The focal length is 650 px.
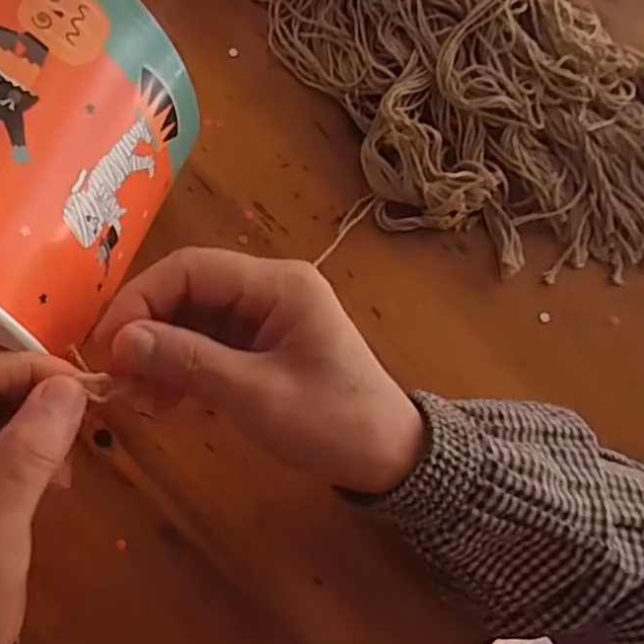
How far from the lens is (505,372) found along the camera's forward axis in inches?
14.38

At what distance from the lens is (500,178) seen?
375 mm

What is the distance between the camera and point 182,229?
354 mm

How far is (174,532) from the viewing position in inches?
12.33

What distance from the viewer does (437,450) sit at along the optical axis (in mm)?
240

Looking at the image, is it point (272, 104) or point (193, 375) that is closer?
point (193, 375)

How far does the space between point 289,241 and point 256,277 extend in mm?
141

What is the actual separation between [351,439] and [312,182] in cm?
19.3

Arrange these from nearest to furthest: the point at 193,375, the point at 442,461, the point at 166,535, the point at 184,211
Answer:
the point at 193,375 → the point at 442,461 → the point at 166,535 → the point at 184,211

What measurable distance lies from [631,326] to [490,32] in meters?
0.18

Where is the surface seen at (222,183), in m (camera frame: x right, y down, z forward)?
(-0.058, -0.077, 0.364)

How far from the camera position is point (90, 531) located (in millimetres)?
305

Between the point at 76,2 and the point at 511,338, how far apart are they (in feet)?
0.88

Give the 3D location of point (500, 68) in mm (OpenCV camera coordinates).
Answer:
(92, -136, 378)

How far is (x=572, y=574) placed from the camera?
26.2cm

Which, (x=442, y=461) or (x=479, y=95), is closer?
(x=442, y=461)

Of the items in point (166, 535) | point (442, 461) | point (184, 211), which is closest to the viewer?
point (442, 461)

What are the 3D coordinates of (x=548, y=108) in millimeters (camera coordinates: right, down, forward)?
(118, -114, 380)

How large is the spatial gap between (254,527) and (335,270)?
14.4cm

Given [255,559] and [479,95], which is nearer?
[255,559]

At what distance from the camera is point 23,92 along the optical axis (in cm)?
21.1

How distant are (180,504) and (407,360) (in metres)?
0.14

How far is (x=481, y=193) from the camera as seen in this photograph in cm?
37.3
